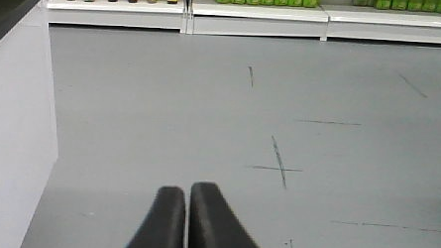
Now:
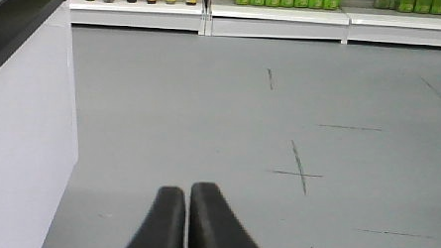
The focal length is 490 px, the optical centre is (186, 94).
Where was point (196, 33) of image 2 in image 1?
[178, 31]
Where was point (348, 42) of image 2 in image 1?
[327, 39]
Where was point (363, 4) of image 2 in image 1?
[341, 1]
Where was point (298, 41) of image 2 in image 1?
[279, 38]
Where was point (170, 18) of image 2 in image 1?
[152, 17]
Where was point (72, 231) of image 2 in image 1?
[54, 230]
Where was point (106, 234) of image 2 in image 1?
[88, 232]
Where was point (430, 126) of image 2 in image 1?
[407, 120]
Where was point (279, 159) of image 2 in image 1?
[260, 154]
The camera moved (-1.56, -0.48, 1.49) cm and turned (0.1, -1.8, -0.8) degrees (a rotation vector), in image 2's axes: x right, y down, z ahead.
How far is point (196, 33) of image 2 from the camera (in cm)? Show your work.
In image 1: (178, 31)
Lens distortion: small
Without the rotation = (178, 31) rotated by (-0.1, 1.8, 0.8) degrees = (194, 32)
Shift in x = 194 - 196 = -2 px, too small to triangulate
Estimated depth ~ 325.3 cm
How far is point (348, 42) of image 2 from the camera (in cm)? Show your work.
In image 1: (327, 39)
Lens distortion: small
Without the rotation = (327, 39) rotated by (-0.1, 1.8, 0.8) degrees = (345, 41)
Shift in x = 345 - 348 = -3 px, too small to triangulate
Estimated depth ~ 323.0 cm
